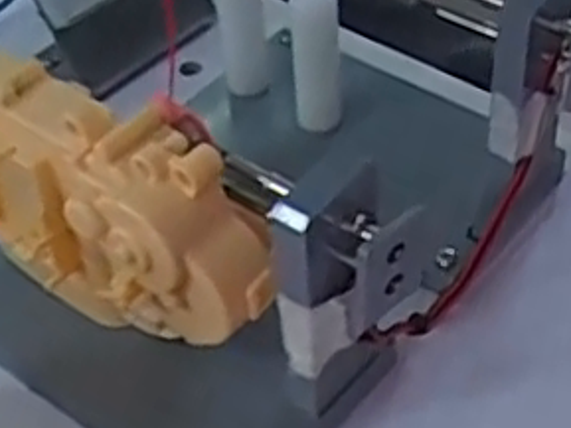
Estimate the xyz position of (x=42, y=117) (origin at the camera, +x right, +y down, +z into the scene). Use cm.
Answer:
(-6.0, -2.4, 28.9)

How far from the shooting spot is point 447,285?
0.334m

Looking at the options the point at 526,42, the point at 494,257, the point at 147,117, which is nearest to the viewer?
the point at 147,117

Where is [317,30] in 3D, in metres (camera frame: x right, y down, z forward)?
(0.010, -0.058, 0.360)

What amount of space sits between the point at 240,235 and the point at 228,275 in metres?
0.010

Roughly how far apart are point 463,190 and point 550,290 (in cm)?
4.2

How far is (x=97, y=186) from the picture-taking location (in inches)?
10.82

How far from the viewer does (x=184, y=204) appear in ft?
0.877

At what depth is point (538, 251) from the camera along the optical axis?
347 mm

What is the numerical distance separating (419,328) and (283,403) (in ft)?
0.169

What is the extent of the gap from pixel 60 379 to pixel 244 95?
0.124 m

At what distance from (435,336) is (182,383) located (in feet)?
0.241

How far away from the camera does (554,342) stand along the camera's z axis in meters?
0.326

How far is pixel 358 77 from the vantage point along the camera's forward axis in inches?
15.50

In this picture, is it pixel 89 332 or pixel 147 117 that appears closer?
pixel 147 117

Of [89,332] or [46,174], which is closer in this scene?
[46,174]

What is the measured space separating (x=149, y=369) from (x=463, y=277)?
0.096m

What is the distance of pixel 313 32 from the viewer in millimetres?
360

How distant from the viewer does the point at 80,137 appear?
276 mm

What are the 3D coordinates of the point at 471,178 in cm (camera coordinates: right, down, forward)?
(5.9, -1.1, 35.7)

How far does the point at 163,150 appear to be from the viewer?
0.267 meters

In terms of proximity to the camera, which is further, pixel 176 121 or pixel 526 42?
pixel 526 42

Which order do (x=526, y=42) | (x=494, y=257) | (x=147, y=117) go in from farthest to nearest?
(x=494, y=257) > (x=526, y=42) > (x=147, y=117)
